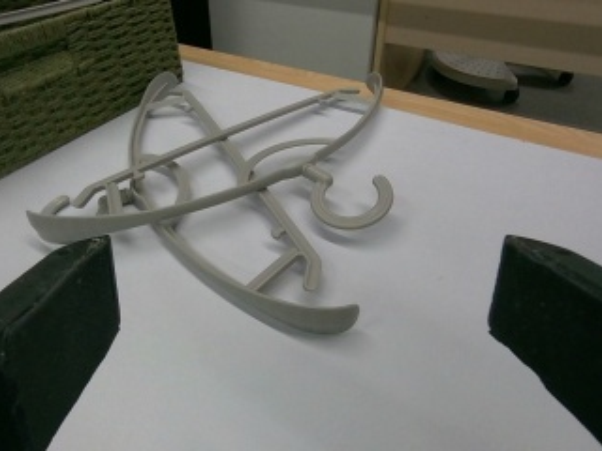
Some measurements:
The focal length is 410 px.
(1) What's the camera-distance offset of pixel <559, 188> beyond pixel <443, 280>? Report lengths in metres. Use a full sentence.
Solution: The difference in camera distance, pixel <559, 188> minus pixel <443, 280>, is 0.075 metres.
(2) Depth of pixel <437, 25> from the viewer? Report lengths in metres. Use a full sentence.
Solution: Pixel <437, 25> appears at a camera distance of 1.354 metres.
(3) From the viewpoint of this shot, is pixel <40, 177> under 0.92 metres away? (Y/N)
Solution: Y.
